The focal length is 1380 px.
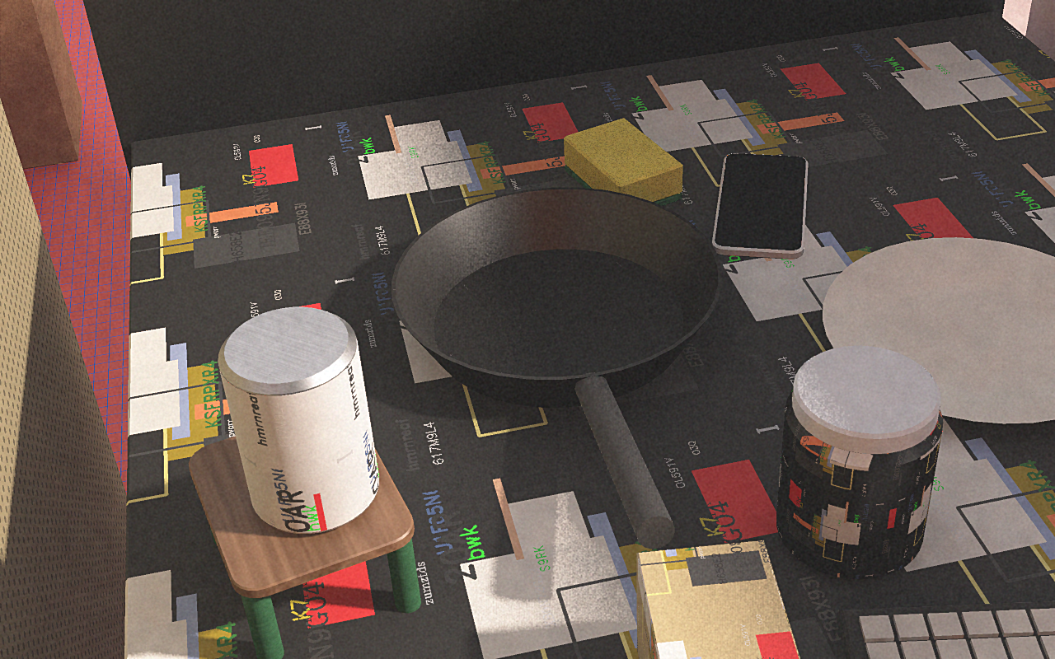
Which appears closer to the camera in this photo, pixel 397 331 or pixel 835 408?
pixel 835 408

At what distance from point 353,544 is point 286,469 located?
0.200ft

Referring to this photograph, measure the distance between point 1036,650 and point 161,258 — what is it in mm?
727

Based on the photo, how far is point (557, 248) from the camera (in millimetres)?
1098

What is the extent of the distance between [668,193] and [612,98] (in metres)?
0.194

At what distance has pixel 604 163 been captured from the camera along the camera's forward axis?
1140mm

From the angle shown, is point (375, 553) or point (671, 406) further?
point (671, 406)

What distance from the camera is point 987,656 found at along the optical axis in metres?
0.744

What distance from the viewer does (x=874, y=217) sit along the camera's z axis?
1118mm

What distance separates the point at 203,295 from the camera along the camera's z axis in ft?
3.543

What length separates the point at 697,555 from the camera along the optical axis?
72.8 centimetres

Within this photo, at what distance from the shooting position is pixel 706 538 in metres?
0.846

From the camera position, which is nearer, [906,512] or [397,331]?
[906,512]

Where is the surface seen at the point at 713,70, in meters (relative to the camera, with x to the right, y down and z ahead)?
(0.180, -0.251, 1.335)

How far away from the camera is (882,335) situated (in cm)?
98.7

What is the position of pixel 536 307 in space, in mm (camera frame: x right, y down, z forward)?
(7, -16, 1037)

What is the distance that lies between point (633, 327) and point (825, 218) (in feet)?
0.708
